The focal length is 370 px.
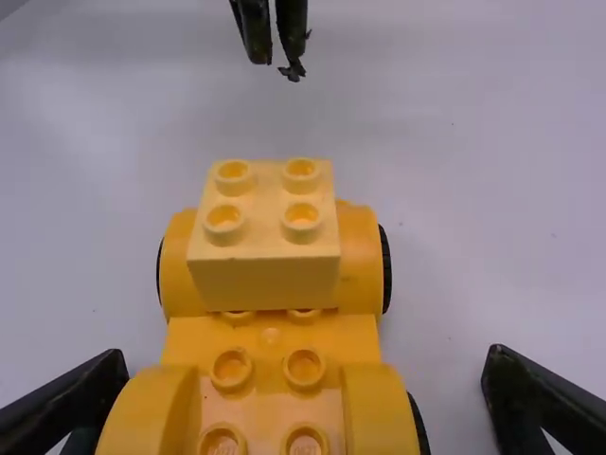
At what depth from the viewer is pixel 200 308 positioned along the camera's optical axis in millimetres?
90

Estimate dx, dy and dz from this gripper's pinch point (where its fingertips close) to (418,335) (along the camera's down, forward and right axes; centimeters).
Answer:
(-0.5, 1.3, 3.3)

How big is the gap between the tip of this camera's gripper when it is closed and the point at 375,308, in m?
0.024

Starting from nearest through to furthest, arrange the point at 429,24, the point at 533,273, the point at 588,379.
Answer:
the point at 588,379 < the point at 533,273 < the point at 429,24

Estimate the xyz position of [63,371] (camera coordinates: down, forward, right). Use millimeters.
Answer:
(39, 104, -68)

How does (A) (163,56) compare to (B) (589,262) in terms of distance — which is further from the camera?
(A) (163,56)

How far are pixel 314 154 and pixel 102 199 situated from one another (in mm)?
92

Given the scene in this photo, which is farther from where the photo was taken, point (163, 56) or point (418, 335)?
point (163, 56)

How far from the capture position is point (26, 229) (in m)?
0.142

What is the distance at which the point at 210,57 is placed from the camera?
24.2 centimetres

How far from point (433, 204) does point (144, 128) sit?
0.473ft

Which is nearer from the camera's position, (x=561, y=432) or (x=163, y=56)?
(x=561, y=432)

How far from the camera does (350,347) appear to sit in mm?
84

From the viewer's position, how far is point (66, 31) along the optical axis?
281mm

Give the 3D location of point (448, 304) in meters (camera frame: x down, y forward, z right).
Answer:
(0.022, 0.115, 0.045)

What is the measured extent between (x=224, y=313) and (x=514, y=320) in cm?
8.5

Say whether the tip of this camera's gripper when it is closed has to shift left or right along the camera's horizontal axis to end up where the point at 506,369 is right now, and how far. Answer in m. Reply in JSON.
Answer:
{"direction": "right", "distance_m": 0.046}

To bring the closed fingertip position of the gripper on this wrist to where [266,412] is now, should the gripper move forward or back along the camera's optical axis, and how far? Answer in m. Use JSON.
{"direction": "back", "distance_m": 0.021}

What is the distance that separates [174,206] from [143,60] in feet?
0.489

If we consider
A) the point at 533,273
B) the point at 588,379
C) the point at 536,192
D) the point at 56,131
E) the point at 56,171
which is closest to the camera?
the point at 588,379

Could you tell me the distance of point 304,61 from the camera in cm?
23.3

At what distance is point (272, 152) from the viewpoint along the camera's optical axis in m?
0.170

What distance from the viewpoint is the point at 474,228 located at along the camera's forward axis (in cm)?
13.5

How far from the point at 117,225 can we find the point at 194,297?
0.072 meters

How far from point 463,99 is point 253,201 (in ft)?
0.513

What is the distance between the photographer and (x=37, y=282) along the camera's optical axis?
125 mm

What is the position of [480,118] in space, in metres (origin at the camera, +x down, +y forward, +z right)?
(-0.056, 0.183, 0.087)
